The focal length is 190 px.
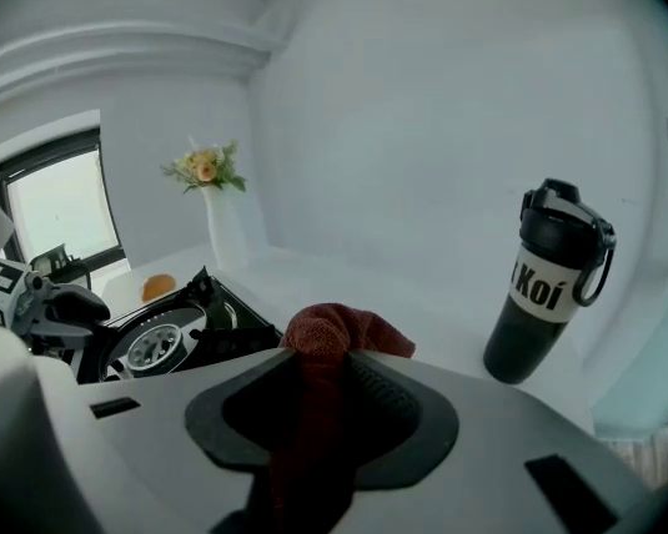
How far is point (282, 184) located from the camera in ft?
3.98

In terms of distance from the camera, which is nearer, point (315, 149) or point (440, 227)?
point (440, 227)

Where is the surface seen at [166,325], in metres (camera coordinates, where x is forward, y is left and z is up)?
(0.166, 0.190, -0.070)

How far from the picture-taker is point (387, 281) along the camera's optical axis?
0.41m

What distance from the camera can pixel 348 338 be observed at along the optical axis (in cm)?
11.1

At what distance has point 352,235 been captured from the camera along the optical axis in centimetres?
100.4

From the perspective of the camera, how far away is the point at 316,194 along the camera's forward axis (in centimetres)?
105.8

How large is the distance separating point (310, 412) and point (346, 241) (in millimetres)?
984

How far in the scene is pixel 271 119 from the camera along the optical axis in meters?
1.05

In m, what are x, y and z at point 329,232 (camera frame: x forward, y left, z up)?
(1.103, 0.029, 0.205)

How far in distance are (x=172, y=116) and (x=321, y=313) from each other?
1.60 metres

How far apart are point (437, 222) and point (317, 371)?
2.597ft

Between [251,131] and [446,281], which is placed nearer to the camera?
[446,281]

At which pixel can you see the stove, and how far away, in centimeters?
(166, 339), 15.6 centimeters

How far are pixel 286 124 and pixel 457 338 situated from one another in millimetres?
1352

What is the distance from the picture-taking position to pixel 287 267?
0.50 m

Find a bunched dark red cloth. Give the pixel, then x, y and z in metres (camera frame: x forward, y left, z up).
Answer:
(343, 328), at (0.113, -0.006, -0.038)

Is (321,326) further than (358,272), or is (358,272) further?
(358,272)

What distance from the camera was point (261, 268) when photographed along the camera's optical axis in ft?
1.63
